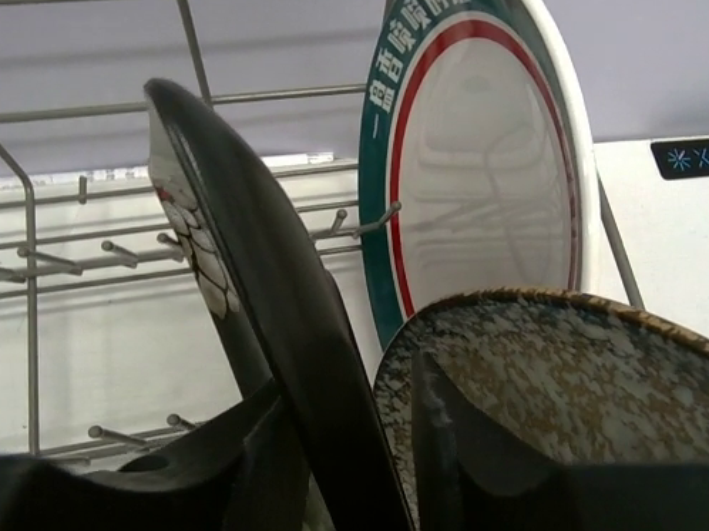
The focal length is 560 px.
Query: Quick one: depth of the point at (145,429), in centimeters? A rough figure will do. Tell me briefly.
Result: Seen from the camera, the point at (145,429) lies at a depth of 32 centimeters.
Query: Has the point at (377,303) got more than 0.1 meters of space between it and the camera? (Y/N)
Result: Y
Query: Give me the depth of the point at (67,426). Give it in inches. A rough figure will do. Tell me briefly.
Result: Measured from the camera, the point at (67,426) is 12 inches away.
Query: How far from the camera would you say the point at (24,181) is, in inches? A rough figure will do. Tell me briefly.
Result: The depth of the point at (24,181) is 14 inches.
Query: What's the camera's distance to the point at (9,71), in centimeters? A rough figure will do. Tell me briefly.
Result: From the viewpoint of this photo, the point at (9,71) is 30 centimeters away.
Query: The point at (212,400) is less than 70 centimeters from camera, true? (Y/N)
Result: Y
